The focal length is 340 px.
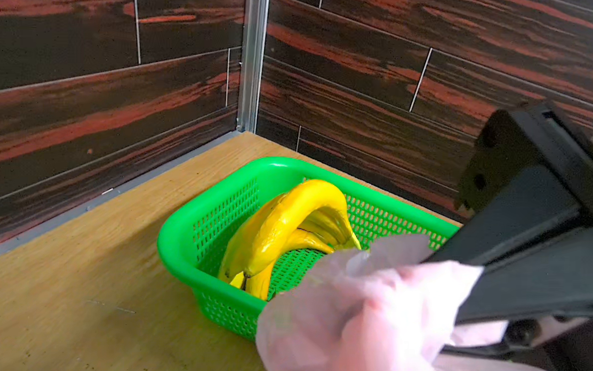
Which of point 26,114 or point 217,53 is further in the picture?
point 217,53

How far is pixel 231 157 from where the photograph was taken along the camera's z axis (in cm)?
68.1

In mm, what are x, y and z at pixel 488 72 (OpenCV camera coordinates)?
(336, -181, 570)

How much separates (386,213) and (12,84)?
443 mm

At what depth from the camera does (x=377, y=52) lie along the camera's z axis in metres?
0.651

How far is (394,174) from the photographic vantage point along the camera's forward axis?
71.7 cm

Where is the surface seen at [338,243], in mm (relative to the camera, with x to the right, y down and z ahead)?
(64, 80, 478)

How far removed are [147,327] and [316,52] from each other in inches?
21.89

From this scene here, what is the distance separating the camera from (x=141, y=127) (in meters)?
0.578

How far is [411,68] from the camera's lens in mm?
629

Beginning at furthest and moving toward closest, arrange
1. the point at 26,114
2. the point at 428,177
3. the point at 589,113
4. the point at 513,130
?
the point at 428,177 → the point at 589,113 → the point at 26,114 → the point at 513,130

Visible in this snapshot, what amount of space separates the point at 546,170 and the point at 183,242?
0.326m

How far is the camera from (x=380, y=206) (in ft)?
1.519

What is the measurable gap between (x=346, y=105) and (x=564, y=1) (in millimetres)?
389

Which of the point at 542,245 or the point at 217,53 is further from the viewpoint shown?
the point at 217,53

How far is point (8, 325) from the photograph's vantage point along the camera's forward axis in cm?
34.8

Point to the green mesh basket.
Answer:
(177,253)

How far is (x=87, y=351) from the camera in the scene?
33.5cm
